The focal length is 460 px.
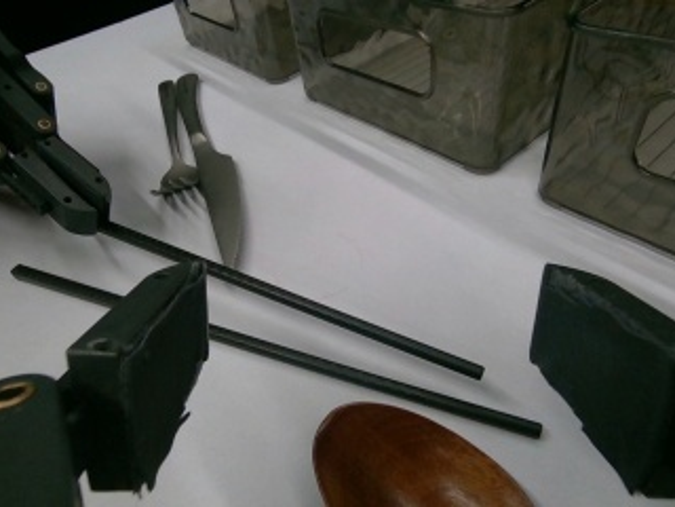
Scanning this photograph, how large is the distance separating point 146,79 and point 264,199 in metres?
0.220

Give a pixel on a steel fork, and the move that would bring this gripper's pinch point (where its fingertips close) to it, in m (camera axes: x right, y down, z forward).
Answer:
(178, 165), offset (-0.100, -0.059, 0.156)

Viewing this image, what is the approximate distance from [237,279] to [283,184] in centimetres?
7.2

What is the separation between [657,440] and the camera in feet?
0.218

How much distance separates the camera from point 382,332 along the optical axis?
165mm

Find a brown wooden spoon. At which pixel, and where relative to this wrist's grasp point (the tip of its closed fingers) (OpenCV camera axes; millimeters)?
(416, 457), offset (15, 48, 10)

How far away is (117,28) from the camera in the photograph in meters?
0.492

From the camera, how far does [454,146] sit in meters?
0.228

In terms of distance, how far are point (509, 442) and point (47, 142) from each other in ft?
0.735

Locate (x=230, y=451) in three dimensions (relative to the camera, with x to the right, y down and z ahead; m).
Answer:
(-0.034, 0.063, 0.146)

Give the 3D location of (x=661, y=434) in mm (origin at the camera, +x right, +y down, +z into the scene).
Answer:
(46, 26, 66)

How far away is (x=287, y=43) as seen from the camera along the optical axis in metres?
0.320

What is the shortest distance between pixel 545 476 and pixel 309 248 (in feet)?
0.407

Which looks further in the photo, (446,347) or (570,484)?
(446,347)

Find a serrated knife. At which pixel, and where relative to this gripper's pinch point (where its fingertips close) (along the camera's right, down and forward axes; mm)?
[218, 184], offset (-69, -43, 131)

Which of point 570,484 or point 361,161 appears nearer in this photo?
point 570,484

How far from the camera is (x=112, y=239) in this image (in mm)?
233

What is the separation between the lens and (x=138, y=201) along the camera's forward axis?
25.4 cm

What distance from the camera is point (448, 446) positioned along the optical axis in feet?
0.407

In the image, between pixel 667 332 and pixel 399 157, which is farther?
pixel 399 157
